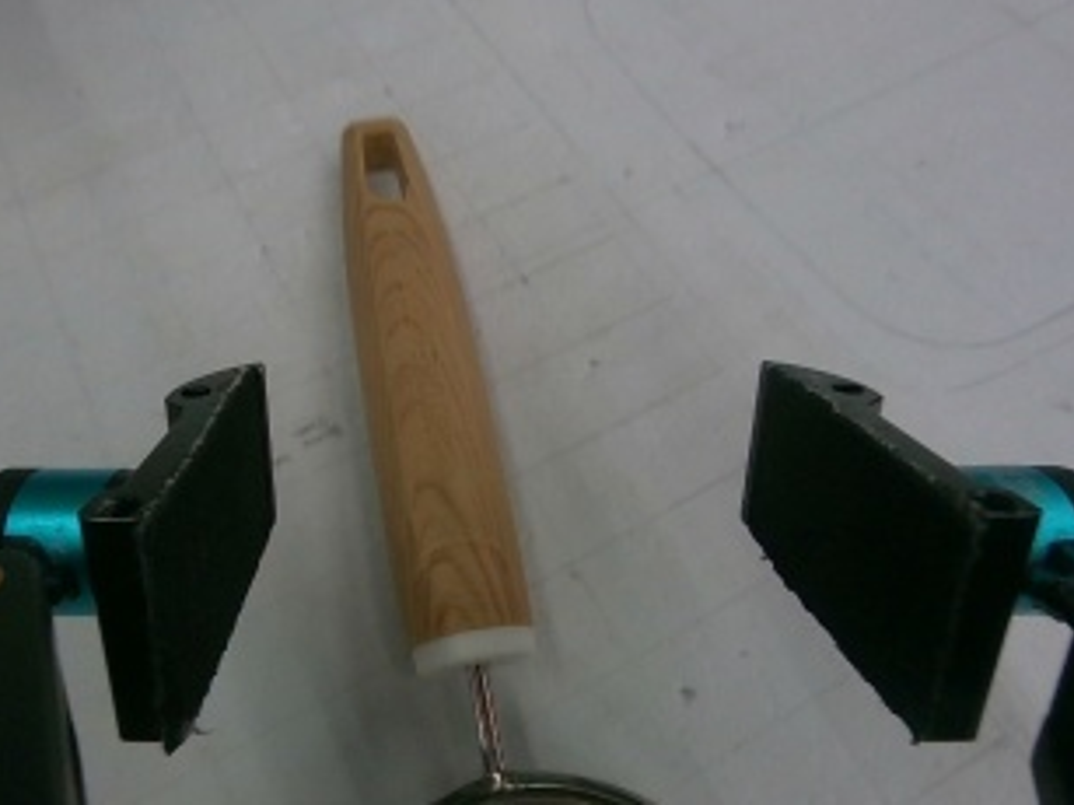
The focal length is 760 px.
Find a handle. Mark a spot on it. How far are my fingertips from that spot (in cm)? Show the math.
Where the fingertips would meet: at (489, 428), depth: about 11.2 cm
Handle: at (439, 463), depth: about 13.0 cm
Ahead = object depth - fingertip depth = 13.0 - 11.2 = 1.8 cm
Right of the fingertips: about -0.7 cm
Down from the fingertips: about 0.7 cm
Distance = sqrt(ahead^2 + right^2 + down^2) = sqrt(1.8^2 + (-0.7)^2 + 0.7^2) = 2.1 cm
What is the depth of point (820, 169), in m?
0.181
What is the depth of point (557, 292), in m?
0.168
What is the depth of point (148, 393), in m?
0.161
